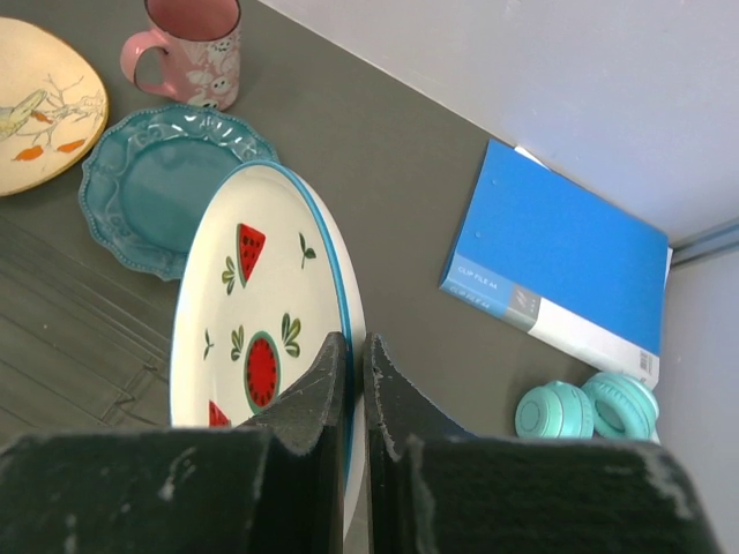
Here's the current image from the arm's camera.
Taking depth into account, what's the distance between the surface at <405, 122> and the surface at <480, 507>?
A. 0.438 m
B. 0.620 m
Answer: B
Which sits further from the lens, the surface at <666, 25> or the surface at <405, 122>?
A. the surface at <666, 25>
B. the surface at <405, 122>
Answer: B
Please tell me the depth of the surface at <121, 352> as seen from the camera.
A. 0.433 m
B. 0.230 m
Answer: A
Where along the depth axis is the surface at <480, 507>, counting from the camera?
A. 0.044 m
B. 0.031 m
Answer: B
